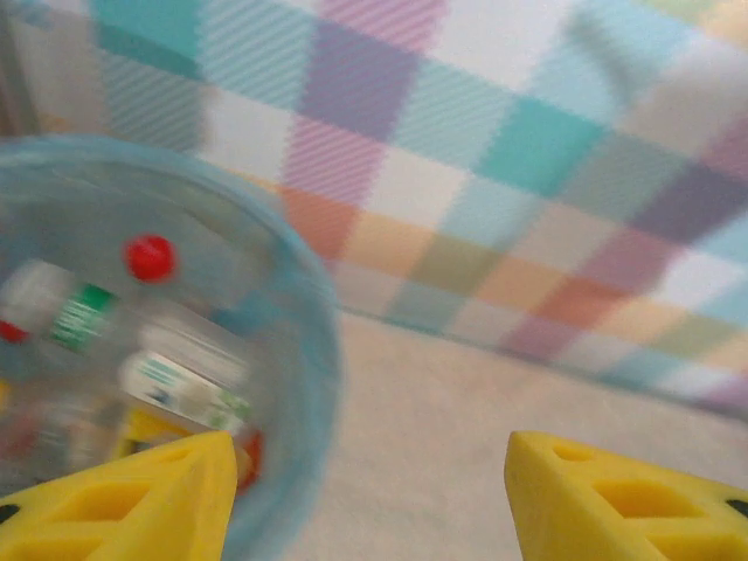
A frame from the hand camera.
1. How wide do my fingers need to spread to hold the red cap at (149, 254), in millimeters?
around 31 mm
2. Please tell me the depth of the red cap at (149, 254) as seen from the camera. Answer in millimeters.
around 298 mm
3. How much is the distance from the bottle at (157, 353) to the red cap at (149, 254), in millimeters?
around 69 mm
